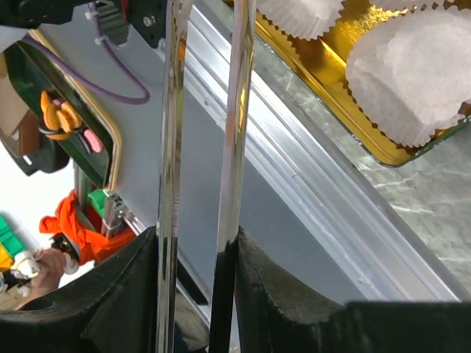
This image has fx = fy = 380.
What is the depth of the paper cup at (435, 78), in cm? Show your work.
Actual span ≈ 6.7 cm
Endpoints: (396, 17), (460, 118)
Apparent span = √((460 − 396)² + (118 − 17)²) = 120 px
Distance from the camera = focal length × actual span / apparent span = 380 × 6.7 / 120 = 21.2 cm
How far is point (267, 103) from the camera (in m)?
0.346
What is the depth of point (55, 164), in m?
1.048
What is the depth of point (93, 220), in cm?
98.2
